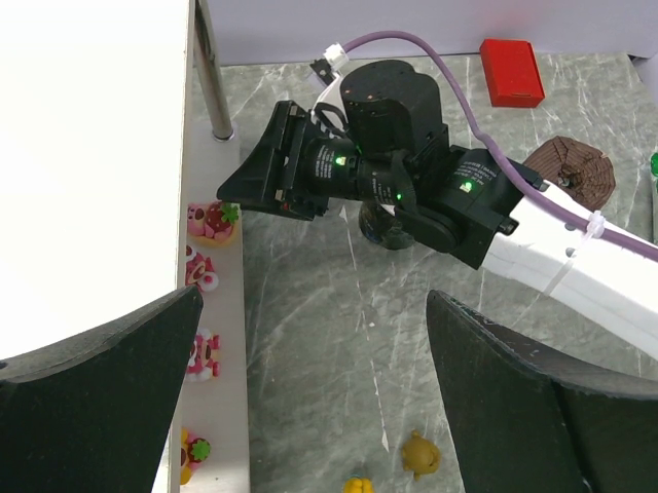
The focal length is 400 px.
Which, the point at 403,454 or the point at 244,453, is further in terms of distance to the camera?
the point at 403,454

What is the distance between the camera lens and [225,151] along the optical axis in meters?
0.53

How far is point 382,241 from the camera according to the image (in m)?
0.55

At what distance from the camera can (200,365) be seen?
390 mm

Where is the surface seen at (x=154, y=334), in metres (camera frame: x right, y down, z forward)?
(-0.049, 0.024, 0.113)

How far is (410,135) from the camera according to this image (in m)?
0.28

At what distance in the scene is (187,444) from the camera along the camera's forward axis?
0.38m

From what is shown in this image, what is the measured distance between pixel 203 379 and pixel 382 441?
0.751 feet

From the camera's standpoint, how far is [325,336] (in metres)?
0.52

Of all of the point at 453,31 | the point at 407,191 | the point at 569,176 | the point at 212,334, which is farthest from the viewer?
the point at 453,31

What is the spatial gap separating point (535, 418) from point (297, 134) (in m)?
0.33

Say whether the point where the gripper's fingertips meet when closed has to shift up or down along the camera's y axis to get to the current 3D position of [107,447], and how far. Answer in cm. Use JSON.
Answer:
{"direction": "down", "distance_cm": 2.7}

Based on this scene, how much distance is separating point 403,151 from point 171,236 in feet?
0.60

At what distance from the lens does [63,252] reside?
0.17 metres

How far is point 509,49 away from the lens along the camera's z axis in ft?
2.29

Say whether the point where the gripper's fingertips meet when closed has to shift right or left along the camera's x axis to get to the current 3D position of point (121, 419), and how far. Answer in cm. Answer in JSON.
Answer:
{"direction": "left", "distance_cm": 4.3}

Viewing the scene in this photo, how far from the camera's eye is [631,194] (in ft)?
2.11

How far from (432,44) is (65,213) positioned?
0.69 m

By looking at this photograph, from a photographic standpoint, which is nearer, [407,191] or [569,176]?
[407,191]

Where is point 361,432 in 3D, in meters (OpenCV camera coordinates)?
(0.040, 0.220, 0.479)

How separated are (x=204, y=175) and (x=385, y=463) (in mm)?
414

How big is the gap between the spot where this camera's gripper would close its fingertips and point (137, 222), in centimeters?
9.2

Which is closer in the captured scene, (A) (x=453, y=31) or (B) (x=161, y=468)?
(B) (x=161, y=468)

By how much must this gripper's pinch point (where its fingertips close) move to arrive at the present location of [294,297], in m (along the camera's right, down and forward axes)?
(-0.038, 0.046, 0.381)

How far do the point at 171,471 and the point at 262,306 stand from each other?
37.3 centimetres

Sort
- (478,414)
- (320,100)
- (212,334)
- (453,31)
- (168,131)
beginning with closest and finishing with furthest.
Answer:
(478,414), (168,131), (320,100), (212,334), (453,31)

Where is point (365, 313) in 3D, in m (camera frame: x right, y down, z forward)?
(0.050, 0.085, 0.531)
